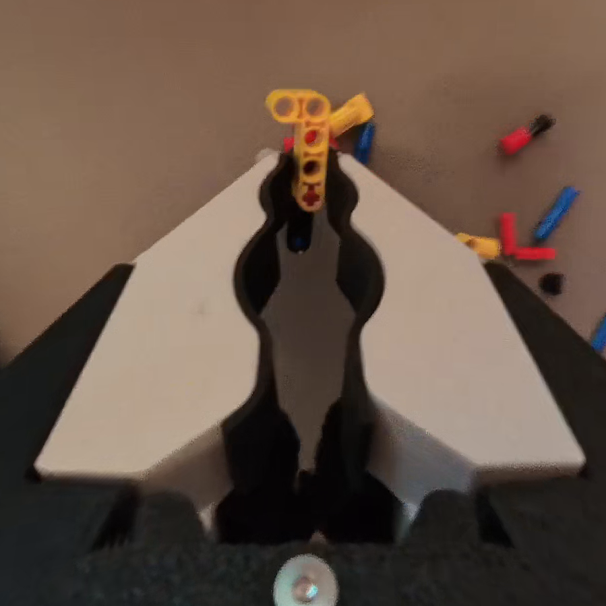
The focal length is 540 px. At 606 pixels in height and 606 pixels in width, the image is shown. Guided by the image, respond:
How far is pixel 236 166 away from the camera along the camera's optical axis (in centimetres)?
17.4

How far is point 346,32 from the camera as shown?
0.168m

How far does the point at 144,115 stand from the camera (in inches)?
6.44

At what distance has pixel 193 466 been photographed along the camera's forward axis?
0.070 m

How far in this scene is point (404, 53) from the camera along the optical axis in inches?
6.84

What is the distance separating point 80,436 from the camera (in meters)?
0.071

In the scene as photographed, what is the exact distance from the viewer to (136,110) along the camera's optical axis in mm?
163

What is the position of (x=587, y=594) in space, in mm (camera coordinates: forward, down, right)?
(54, 26, 26)

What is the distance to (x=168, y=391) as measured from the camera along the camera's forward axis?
0.076 metres

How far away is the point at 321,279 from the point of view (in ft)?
0.626

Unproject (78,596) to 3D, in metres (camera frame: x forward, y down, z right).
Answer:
(0.055, 0.026, -0.020)

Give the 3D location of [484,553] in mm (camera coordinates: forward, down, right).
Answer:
(57, 23, 18)
